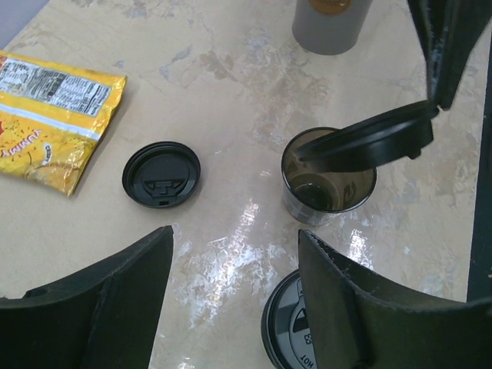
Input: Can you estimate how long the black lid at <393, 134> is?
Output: 6.8 centimeters
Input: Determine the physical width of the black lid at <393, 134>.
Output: 2.5 centimeters
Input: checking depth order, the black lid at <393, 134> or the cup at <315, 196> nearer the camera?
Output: The black lid
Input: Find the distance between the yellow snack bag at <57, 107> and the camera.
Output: 38.0 centimeters
